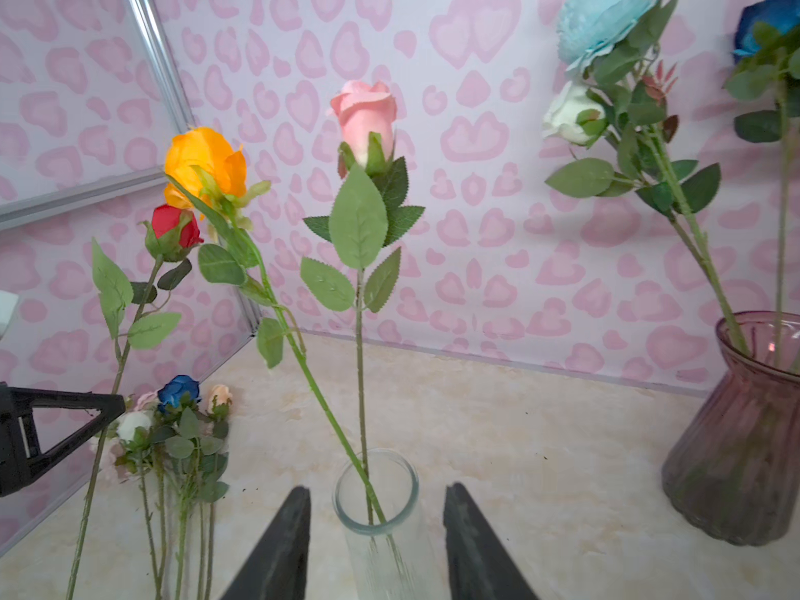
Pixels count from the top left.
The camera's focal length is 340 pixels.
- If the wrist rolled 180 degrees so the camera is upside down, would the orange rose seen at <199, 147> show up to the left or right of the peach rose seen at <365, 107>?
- right
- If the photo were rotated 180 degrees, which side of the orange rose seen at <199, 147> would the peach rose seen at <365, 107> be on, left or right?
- left
